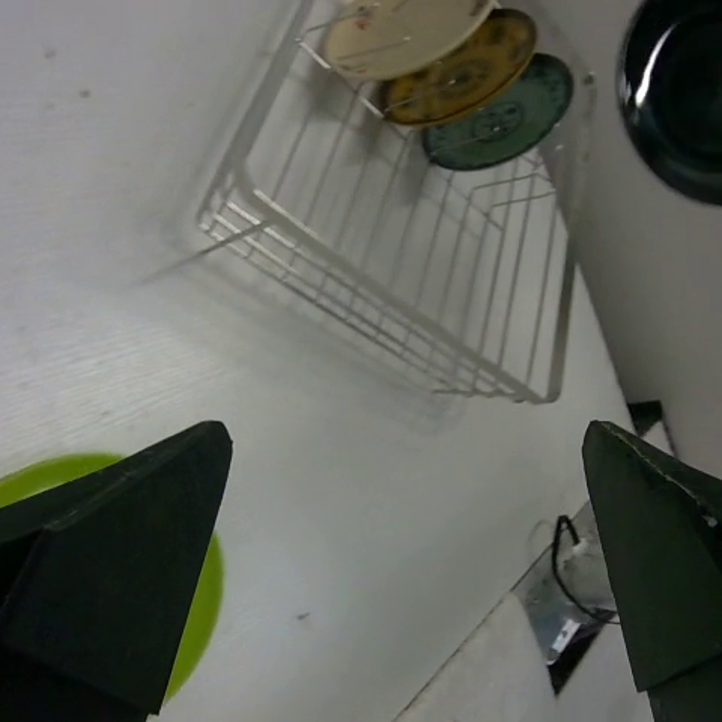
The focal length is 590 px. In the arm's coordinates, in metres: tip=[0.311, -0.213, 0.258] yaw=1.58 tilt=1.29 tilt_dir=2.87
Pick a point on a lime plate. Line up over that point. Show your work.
Lime plate: at (41, 477)
Spot straight below the gripper: (92, 493)
Error right in the picture ≈ -0.028 m
Error up in the picture ≈ 0.005 m
Picture right, in the arm's axes = (cos(yaw), sin(yaw)) = (cos(1.58), sin(1.58)) = (-0.009, 1.000)
Picture up, in the arm's axes = (-sin(yaw), cos(yaw)) = (-1.000, -0.009)
Move = error right × picture right + error up × picture up = -0.028 × (-0.009, 1.000) + 0.005 × (-1.000, -0.009) = (-0.005, -0.028) m
Target = tip + move = (0.311, -0.213) + (-0.005, -0.028) = (0.306, -0.241) m
Distance to move = √((-0.005)² + (-0.028)²) = 0.028 m
Lined up already (within 0.02 m)? 0.028 ≥ 0.02, so no
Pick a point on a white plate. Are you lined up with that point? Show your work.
White plate: at (385, 38)
Spot straight below the gripper: (92, 493)
Error right in the picture ≈ 0.140 m
Error up in the picture ≈ 0.363 m
Picture right, in the arm's axes = (cos(yaw), sin(yaw)) = (cos(1.58), sin(1.58)) = (-0.009, 1.000)
Picture up, in the arm's axes = (-sin(yaw), cos(yaw)) = (-1.000, -0.009)
Move = error right × picture right + error up × picture up = 0.140 × (-0.009, 1.000) + 0.363 × (-1.000, -0.009) = (-0.364, 0.137) m
Target = tip + move = (0.311, -0.213) + (-0.364, 0.137) = (-0.053, -0.076) m
Distance to move = √((-0.364)² + 0.137²) = 0.389 m
Lined up (within 0.02 m)? 0.389 ≥ 0.02, so no
